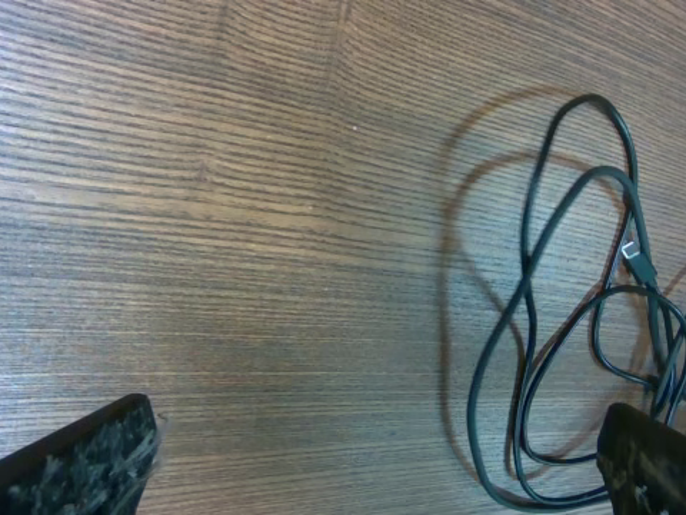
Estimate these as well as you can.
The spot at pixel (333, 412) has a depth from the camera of 19 cm.
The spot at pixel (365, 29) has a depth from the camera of 16 cm.
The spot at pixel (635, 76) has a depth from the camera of 20 cm.
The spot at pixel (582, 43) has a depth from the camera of 19 cm.
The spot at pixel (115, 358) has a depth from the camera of 16 cm.
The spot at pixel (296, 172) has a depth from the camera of 17 cm.
